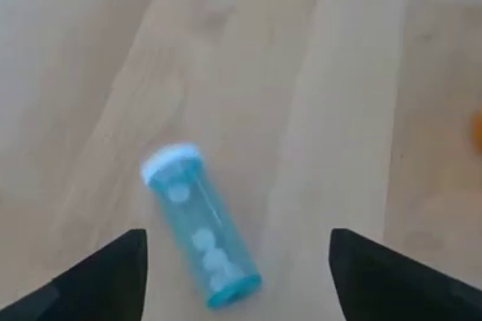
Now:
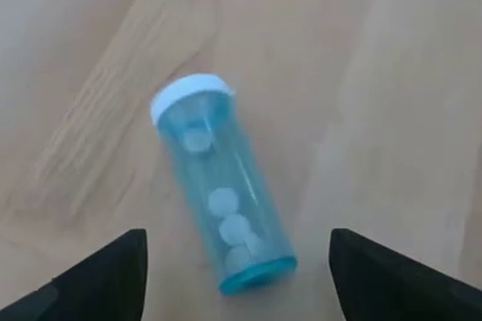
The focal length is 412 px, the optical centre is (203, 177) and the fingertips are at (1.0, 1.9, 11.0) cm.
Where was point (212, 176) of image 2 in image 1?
[193, 220]
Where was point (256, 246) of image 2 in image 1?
[231, 271]
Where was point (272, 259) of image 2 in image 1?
[244, 278]
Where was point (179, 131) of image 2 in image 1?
[165, 187]
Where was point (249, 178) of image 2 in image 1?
[220, 219]
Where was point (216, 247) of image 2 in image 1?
[201, 275]
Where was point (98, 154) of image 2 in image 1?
[103, 208]
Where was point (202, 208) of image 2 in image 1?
[188, 245]
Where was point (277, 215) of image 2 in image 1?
[244, 246]
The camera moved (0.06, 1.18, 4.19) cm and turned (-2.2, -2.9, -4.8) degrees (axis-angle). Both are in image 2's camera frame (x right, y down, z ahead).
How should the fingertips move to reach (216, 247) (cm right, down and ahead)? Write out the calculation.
Same point in image 1: (201, 275)
Lens distortion: small
Corrected for the turn = (201, 275) rotated by (2.2, 2.9, 4.8) degrees = (214, 259)
Disparity in y = 259 - 247 = 12 px
Pixels from centre = 259 - 177 = 82 px
Depth = (focal length × move down - pixels from centre × move ahead) / disparity = (412 × 1.18 - 82 × 4.19) / 12 = (486.16 - 343.58) / 12 = 142.58 / 12 = 11.9 cm
Right of the camera = (x - centre x) × depth / focal length = (216 - 203) × 11.9 / 412 = 0.4 cm
Down from the camera = (y - centre y) × depth / focal length = (247 - 177) × 11.9 / 412 = 2.0 cm
Offset = (right, down, depth) - fingertips = (0.4, 2.0, 11.9) - (1.0, 1.9, 11.0) = (-0.6, 0.1, 0.9) cm
Would the fingertips close on that exact spot? maybe
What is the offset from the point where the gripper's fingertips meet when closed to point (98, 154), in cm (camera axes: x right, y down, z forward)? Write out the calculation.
Same point in image 1: (103, 208)
Lens distortion: small
Corrected for the turn = (103, 208) rotated by (2.2, 2.9, 4.8) degrees = (123, 184)
Disparity in y = 184 - 154 = 30 px
Pixels from centre = 184 - 177 = 7 px
Depth = (focal length × move down - pixels from centre × move ahead) / disparity = (412 × 1.18 - 7 × 4.19) / 30 = (486.16 - 29.33) / 30 = 456.83 / 30 = 15.2 cm
Right of the camera = (x - centre x) × depth / focal length = (98 - 203) × 15.2 / 412 = -3.9 cm
Down from the camera = (y - centre y) × depth / focal length = (154 - 177) × 15.2 / 412 = -0.8 cm
Offset = (right, down, depth) - fingertips = (-3.9, -0.8, 15.2) - (1.0, 1.9, 11.0) = (-4.9, -2.7, 4.2) cm
Would the fingertips close on that exact spot? no
